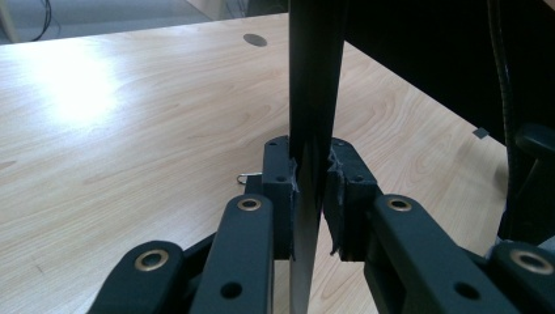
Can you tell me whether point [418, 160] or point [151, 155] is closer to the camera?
Looks like point [151, 155].
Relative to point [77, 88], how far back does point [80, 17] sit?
115.6 cm, approximately.
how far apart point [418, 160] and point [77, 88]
That's roughly 48.6 cm.
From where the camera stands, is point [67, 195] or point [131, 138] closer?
Looks like point [67, 195].
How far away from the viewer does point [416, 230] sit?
The camera is 6.4 cm from point [416, 230].
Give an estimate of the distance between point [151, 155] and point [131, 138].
They're about 3.2 cm apart.
